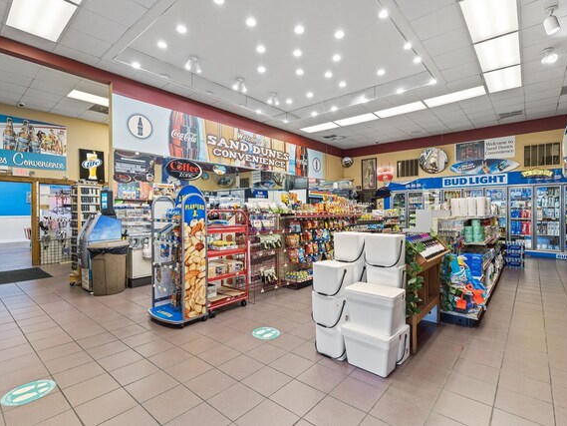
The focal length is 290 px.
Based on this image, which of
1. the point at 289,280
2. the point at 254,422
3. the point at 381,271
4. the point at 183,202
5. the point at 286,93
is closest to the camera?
the point at 254,422

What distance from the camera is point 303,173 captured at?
1054 centimetres

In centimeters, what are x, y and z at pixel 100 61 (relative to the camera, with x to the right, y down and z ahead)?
(-336, -278, 541)

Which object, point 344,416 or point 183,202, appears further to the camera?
point 183,202

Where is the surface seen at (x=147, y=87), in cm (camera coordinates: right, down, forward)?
(-292, -271, 635)

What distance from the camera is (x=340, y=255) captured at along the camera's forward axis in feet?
10.9

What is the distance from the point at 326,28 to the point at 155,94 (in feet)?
13.0

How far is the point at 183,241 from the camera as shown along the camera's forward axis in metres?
3.74

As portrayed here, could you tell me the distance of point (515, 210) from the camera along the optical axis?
923cm

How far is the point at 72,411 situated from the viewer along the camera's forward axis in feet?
7.28

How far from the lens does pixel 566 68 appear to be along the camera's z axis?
5.74 metres

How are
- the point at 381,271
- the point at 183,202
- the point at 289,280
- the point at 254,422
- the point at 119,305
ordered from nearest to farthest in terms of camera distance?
the point at 254,422
the point at 381,271
the point at 183,202
the point at 119,305
the point at 289,280

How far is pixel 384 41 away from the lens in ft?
16.2

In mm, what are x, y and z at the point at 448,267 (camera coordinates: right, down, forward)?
(2180, 722, 3853)

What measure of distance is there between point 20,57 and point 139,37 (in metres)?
2.09

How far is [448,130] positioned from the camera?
992 centimetres

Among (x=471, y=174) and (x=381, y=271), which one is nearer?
(x=381, y=271)

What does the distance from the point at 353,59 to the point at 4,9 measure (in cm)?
534

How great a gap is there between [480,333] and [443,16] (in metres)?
4.36

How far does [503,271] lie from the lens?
705 cm

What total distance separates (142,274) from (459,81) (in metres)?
7.81

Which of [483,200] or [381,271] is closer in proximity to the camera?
[381,271]

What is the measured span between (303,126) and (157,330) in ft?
24.4
